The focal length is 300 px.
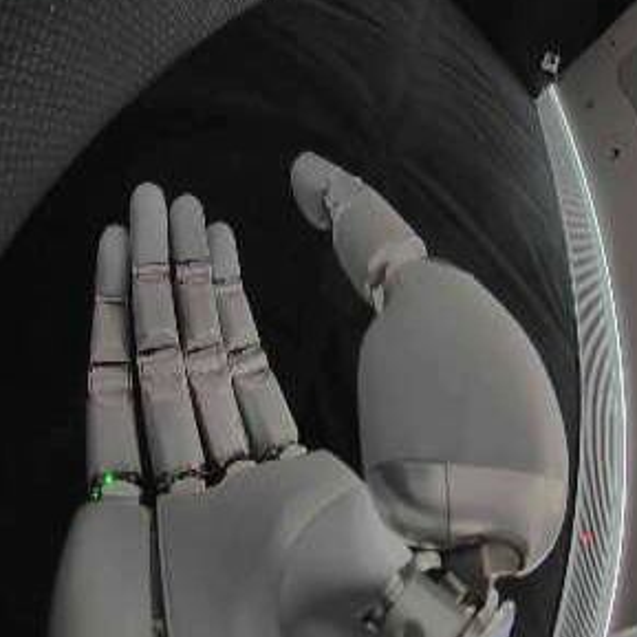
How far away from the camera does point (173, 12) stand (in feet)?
0.700

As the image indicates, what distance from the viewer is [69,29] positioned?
0.120m

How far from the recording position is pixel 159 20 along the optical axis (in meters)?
0.205

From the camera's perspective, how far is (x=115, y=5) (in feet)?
0.477

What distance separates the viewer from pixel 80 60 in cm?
14.7

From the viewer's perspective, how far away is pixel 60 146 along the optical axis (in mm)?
175

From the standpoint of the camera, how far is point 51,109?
0.146 m

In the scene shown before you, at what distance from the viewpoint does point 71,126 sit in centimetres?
17.7

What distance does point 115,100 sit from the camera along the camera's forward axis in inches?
8.47
